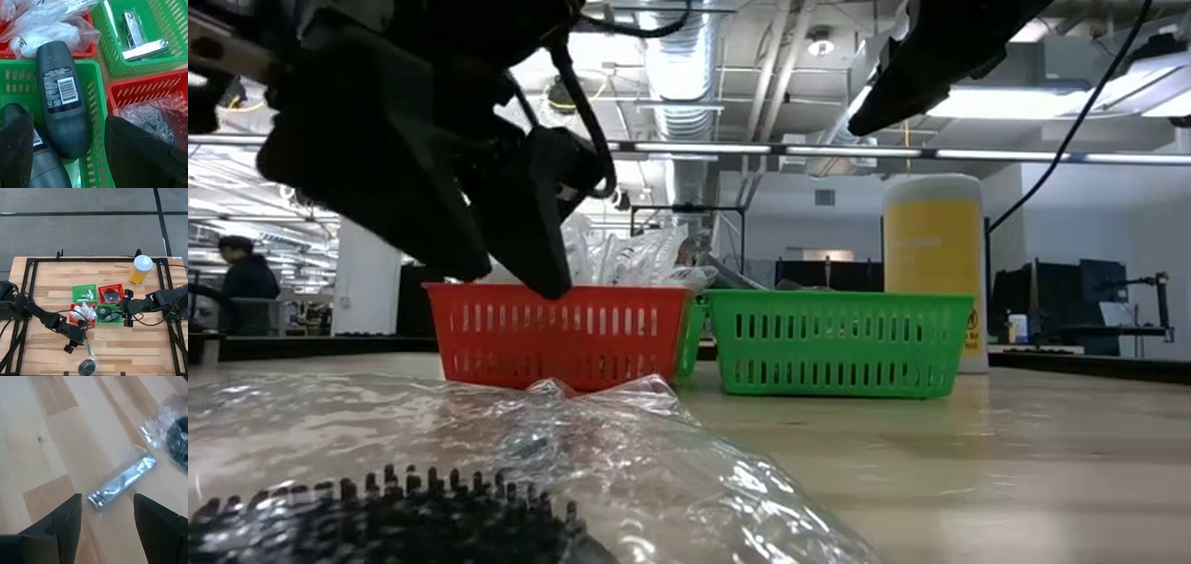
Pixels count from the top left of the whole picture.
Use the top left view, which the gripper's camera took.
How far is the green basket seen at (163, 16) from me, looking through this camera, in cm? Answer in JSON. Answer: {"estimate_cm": 36.4}
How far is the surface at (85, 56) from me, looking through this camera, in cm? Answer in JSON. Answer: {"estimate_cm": 26.3}
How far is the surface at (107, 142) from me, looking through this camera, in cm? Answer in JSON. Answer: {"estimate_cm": 10.4}
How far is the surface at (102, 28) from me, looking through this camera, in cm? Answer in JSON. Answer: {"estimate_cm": 30.4}
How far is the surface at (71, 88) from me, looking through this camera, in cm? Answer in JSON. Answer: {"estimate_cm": 23.1}
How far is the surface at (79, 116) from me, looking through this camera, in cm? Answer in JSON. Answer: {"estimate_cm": 23.7}
